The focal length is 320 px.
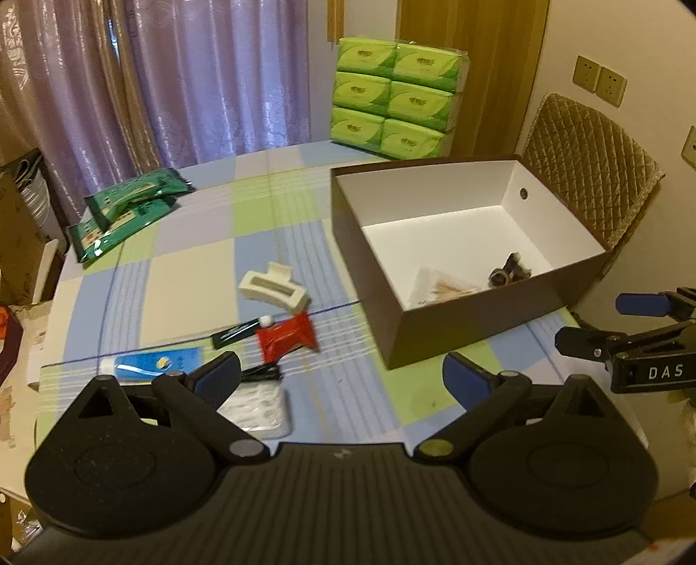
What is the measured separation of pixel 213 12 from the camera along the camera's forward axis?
92.5 cm

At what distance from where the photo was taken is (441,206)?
0.528m

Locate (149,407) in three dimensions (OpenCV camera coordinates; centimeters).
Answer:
(-5.9, 4.0, 8.1)

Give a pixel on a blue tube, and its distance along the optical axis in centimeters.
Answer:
(157, 363), 34.3 centimeters

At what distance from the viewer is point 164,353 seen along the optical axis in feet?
1.162

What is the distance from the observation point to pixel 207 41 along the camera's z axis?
1019mm

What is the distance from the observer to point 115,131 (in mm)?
1103

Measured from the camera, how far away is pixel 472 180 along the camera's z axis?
502 mm

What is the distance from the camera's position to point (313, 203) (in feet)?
1.841

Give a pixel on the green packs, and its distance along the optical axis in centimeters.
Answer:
(130, 213), 50.7 centimeters

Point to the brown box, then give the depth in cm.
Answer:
(470, 322), 32.6 cm

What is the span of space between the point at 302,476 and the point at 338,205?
390mm

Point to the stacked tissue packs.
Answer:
(396, 113)

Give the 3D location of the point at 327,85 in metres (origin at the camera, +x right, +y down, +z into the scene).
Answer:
(-0.062, -0.803, 1.191)

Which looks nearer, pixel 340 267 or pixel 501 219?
pixel 340 267

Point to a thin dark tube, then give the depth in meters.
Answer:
(239, 333), 0.385 meters

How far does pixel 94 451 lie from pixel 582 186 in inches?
38.20

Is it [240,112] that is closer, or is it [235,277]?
[235,277]

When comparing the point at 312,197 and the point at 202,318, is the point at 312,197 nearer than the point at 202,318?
No

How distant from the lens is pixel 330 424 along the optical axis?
318 millimetres

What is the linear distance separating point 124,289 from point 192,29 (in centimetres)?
122.6

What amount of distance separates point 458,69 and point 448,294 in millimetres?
421

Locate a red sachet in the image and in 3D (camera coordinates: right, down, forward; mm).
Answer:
(287, 337), at (-61, 68, 361)
